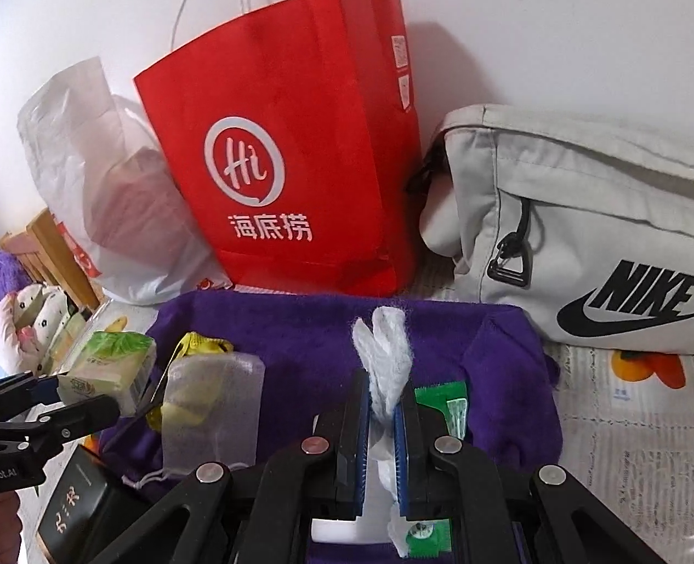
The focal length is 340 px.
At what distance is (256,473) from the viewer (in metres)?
0.068

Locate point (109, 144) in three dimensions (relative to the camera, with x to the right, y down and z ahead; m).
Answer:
(-0.263, -0.149, 0.279)

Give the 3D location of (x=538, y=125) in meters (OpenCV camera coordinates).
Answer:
(0.118, -0.101, 0.173)

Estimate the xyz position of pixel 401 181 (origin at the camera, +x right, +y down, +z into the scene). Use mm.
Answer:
(44, -83, 268)

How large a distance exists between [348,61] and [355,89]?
0.019 m

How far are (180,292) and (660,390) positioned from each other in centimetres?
51.3

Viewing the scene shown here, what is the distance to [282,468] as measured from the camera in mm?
64

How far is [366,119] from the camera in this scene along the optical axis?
0.204 metres

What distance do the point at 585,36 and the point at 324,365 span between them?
0.383m

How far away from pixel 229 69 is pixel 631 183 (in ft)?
0.960

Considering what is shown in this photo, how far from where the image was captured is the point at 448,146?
0.730ft

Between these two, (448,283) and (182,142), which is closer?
(182,142)

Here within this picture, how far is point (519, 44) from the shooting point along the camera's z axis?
8.58 inches

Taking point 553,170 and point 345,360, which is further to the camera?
point 345,360

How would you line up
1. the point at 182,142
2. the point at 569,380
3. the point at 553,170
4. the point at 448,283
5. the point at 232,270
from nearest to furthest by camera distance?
the point at 553,170 < the point at 569,380 < the point at 182,142 < the point at 448,283 < the point at 232,270

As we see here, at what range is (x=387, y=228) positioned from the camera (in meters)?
0.262

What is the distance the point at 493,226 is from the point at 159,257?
1.166 feet

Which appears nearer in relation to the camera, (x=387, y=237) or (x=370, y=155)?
(x=370, y=155)

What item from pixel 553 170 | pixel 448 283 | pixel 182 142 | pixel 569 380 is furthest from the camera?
pixel 448 283

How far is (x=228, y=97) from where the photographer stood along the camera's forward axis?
0.222m

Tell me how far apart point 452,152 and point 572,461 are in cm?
23.7

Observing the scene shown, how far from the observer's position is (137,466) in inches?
8.82

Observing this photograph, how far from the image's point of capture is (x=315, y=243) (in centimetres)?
29.1
